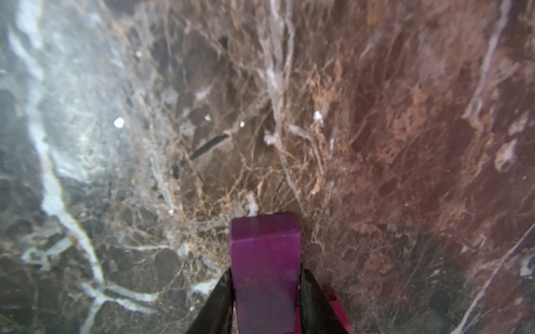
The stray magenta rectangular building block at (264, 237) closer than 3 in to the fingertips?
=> Yes.
